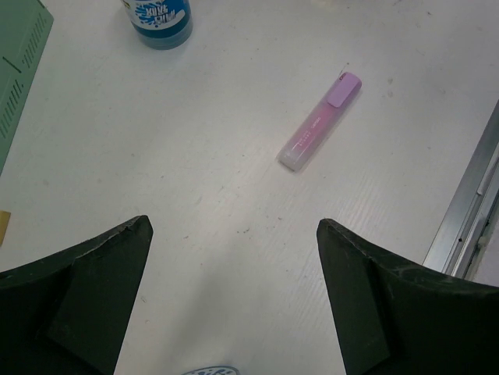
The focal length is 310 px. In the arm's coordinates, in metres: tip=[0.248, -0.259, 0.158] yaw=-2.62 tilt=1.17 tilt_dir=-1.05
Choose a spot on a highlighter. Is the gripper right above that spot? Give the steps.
Highlighter: pixel (320, 120)
Spot straight below the gripper: (239, 250)
Offset right in the picture ≈ 0.078 m
Offset up in the picture ≈ 0.124 m
Picture right, in the arm's axes = (cos(yaw), sin(yaw)) = (cos(-2.62), sin(-2.62)) = (-0.867, -0.498)
Picture up, in the arm's axes = (-sin(yaw), cos(yaw)) = (0.498, -0.867)
Move = offset right × picture right + offset up × picture up = 0.078 × (-0.867, -0.498) + 0.124 × (0.498, -0.867) = (-0.006, -0.146) m
Target = tip + move = (0.248, -0.259) + (-0.006, -0.146) = (0.242, -0.405) m
Distance to move = √((-0.006)² + (-0.146)²) = 0.146 m
Lined up (within 0.02 m)? 0.146 ≥ 0.02, so no
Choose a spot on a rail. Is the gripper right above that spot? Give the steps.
Rail: pixel (468, 203)
Spot straight below the gripper: (239, 250)
Offset right in the picture ≈ 0.221 m
Offset up in the picture ≈ 0.045 m
Picture right, in the arm's axes = (cos(yaw), sin(yaw)) = (cos(-2.62), sin(-2.62)) = (-0.867, -0.498)
Picture up, in the arm's axes = (-sin(yaw), cos(yaw)) = (0.498, -0.867)
Move = offset right × picture right + offset up × picture up = 0.221 × (-0.867, -0.498) + 0.045 × (0.498, -0.867) = (-0.169, -0.149) m
Target = tip + move = (0.248, -0.259) + (-0.169, -0.149) = (0.079, -0.408) m
Distance to move = √((-0.169)² + (-0.149)²) = 0.225 m
Lined up (within 0.02 m)? 0.225 ≥ 0.02, so no
